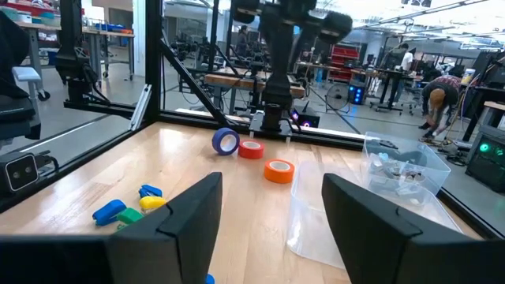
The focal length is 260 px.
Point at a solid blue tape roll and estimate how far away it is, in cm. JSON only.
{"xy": [225, 139], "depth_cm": 63.5}
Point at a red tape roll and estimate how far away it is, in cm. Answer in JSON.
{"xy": [251, 148], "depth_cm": 59.8}
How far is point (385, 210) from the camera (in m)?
0.070
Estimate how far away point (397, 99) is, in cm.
483.0
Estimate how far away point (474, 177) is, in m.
2.934
